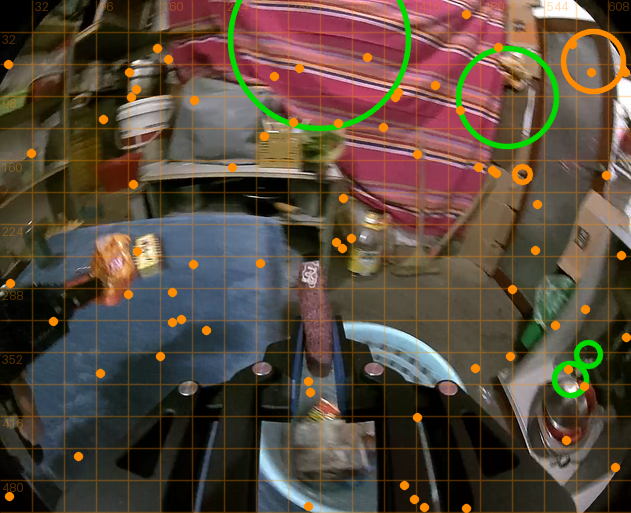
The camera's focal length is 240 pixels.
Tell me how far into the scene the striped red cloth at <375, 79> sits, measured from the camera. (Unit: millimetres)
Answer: Around 913 millimeters.
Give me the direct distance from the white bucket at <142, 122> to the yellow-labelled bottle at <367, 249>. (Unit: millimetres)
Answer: Around 1224 millimeters.
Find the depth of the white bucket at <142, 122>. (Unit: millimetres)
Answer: Around 742 millimeters.
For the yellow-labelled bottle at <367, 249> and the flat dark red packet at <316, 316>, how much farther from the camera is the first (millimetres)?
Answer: Around 1031 millimeters.
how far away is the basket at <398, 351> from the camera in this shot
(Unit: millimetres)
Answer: Around 309 millimeters.
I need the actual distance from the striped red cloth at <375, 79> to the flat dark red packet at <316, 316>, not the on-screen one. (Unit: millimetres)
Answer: Around 1233 millimeters.
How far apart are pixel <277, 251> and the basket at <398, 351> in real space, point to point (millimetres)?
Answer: Around 324 millimeters.
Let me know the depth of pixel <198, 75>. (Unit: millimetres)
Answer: Around 848 millimeters.
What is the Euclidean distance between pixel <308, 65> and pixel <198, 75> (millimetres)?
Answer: Around 558 millimeters.
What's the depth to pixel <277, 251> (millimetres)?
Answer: Around 519 millimeters.
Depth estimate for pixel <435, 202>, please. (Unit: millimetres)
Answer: Around 1288 millimeters.
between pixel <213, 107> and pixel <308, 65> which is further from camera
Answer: Pixel <308, 65>.
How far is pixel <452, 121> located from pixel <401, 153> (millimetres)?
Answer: Around 384 millimeters.
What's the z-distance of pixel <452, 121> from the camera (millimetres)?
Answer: Around 1037 millimeters.
